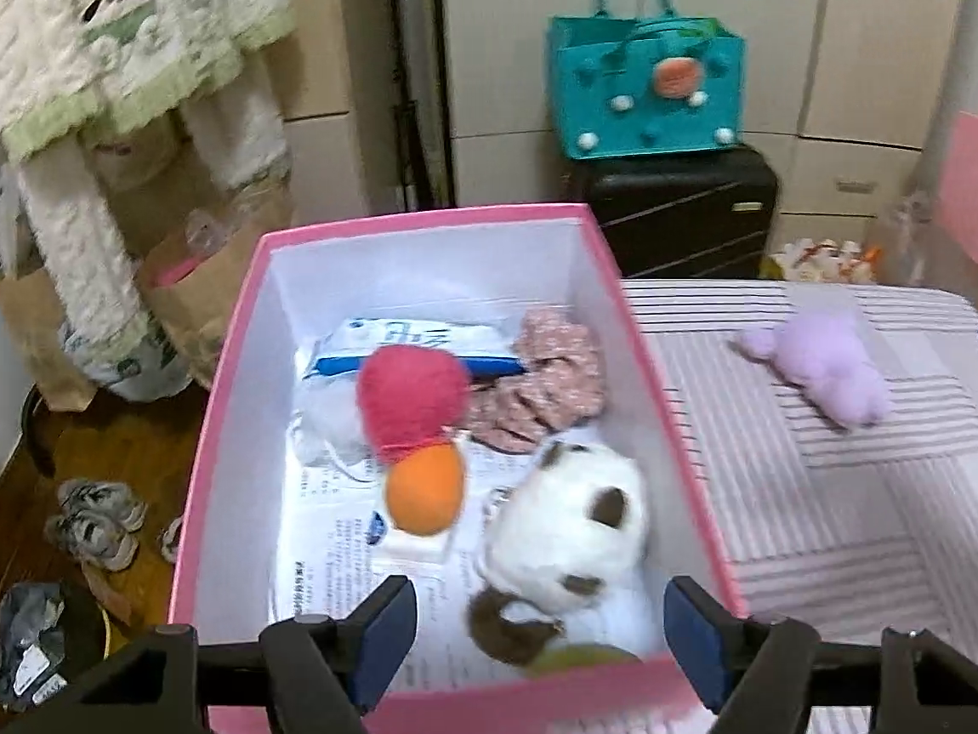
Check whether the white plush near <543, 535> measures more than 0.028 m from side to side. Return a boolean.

True

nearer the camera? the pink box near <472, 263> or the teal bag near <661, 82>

pink box

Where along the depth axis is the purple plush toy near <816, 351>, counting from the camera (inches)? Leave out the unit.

16.1

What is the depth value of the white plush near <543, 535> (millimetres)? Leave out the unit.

279

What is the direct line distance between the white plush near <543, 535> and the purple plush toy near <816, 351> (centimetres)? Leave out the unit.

25.5

